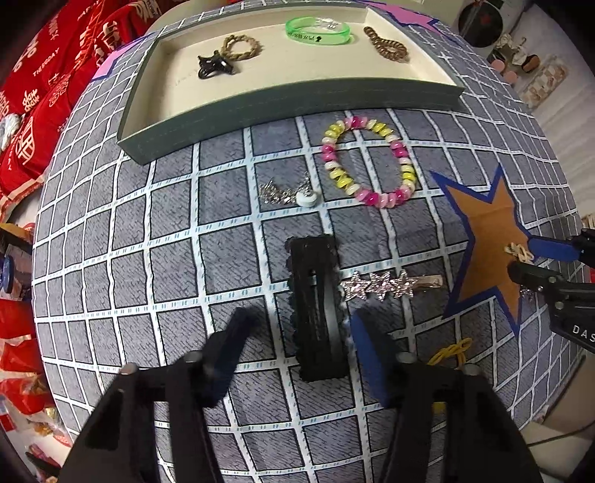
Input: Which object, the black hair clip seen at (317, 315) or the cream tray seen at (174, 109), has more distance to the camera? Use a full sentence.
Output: Between the black hair clip seen at (317, 315) and the cream tray seen at (174, 109), the one lying at greater depth is the cream tray.
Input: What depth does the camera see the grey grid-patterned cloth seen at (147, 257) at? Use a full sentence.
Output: The distance from the camera to the grey grid-patterned cloth seen at (147, 257) is 13 cm.
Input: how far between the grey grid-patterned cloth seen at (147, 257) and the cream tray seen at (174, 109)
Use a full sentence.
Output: The estimated distance from the cream tray seen at (174, 109) to the grey grid-patterned cloth seen at (147, 257) is 13 cm.
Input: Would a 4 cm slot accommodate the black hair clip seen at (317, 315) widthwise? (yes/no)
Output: yes
